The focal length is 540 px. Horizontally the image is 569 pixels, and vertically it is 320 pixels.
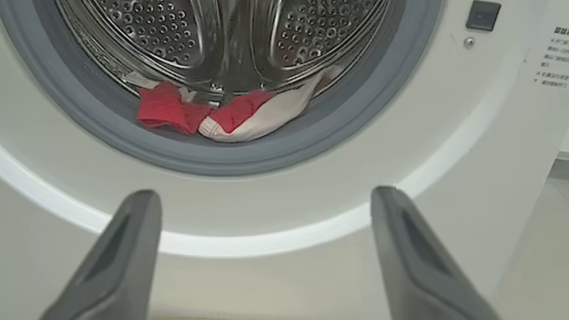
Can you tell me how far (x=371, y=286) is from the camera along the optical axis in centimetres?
54.9

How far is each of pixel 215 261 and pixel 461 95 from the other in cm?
26.8

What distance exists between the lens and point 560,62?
16.54 inches

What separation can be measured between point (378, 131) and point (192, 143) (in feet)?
0.529

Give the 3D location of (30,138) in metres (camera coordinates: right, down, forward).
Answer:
(-0.217, -0.018, 0.448)

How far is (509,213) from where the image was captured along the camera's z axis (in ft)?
1.627

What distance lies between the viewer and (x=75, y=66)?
0.427 meters

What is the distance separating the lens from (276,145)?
471 millimetres

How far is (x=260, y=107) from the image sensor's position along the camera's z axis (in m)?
0.465

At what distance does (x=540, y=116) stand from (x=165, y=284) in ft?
1.200

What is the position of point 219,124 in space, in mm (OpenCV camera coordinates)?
(-56, -30, 463)

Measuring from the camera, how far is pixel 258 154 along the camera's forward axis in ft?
1.553

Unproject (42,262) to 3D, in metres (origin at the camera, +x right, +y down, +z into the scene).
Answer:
(-0.225, 0.096, 0.491)

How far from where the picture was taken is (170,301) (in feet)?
1.724

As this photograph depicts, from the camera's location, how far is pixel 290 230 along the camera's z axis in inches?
19.89

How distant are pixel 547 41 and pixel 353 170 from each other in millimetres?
180
